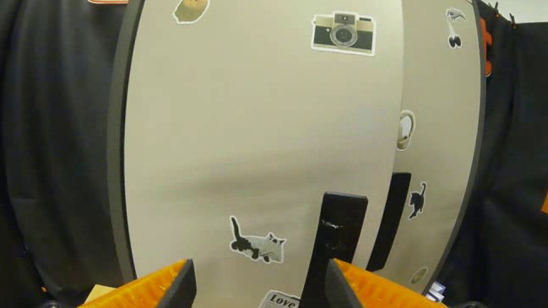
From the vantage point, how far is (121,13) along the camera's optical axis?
0.48m

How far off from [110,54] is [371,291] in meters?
0.67

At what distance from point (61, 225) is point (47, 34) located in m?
0.55

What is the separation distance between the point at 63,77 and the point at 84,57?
0.07 m

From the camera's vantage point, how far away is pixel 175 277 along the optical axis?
0.387 feet

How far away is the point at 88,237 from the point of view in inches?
22.34

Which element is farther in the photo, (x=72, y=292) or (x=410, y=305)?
(x=72, y=292)

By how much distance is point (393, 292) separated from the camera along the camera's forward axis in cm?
9.9

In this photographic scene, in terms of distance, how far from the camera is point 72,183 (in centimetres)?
52.4

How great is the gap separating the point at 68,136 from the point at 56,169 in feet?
0.33

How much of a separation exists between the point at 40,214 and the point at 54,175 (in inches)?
5.20

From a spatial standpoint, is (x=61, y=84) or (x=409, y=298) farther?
(x=61, y=84)

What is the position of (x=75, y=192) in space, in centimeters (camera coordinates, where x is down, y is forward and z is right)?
(11.4, 53.2, -48.8)

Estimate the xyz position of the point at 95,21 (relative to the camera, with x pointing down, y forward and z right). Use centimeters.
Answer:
(-35.6, 46.5, -42.1)

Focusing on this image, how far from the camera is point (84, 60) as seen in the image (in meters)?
0.48

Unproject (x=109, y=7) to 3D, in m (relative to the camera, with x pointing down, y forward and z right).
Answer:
(-0.398, 0.466, -0.391)

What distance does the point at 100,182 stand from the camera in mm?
553

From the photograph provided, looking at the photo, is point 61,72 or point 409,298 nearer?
point 409,298

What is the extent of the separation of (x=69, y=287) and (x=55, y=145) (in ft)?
1.66

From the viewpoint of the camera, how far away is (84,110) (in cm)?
50.4

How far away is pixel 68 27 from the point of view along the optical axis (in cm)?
43.5
